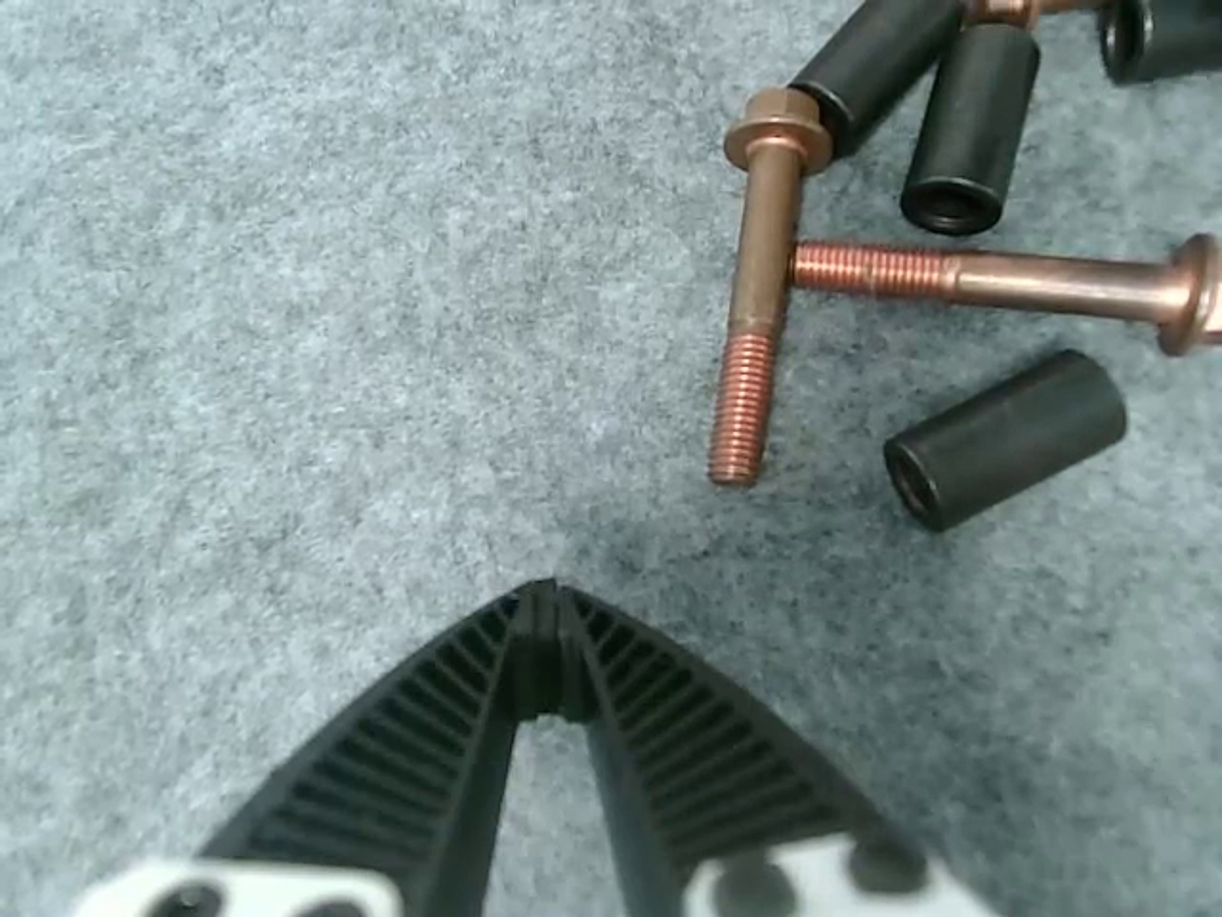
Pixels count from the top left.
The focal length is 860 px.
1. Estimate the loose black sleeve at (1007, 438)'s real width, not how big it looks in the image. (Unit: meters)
0.017 m
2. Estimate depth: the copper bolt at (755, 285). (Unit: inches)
6.3 in
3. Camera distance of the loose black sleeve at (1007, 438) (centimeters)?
13.8 cm
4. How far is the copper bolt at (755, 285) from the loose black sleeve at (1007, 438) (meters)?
0.051 m
